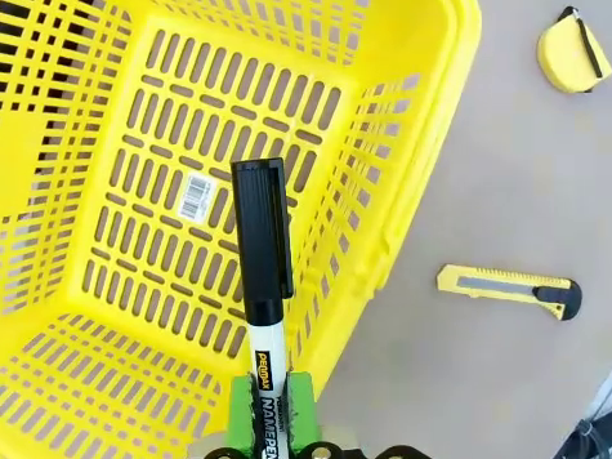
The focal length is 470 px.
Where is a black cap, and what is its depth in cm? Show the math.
Position in the image: (260, 203)
Edge pixels: (256, 160), (271, 324)
Apparent size = √((271 - 256)² + (324 - 160)²) = 165 px
True size ≈ 4.8 cm
Distance = focal length · true size / apparent size = 470 · 4.8 / 165 = 13.7 cm
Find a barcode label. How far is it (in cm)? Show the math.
Position in the image: (197, 199)
Edge pixels: (190, 219), (204, 175)
Apparent size = √((204 - 190)² + (219 - 175)²) = 46 px
True size ≈ 3.9 cm
Distance = focal length · true size / apparent size = 470 · 3.9 / 46 = 39.8 cm
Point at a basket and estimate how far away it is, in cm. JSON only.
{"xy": [97, 84], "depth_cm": 33.8}
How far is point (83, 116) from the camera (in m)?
0.341
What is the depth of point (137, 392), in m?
0.359
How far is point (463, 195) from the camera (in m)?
0.346
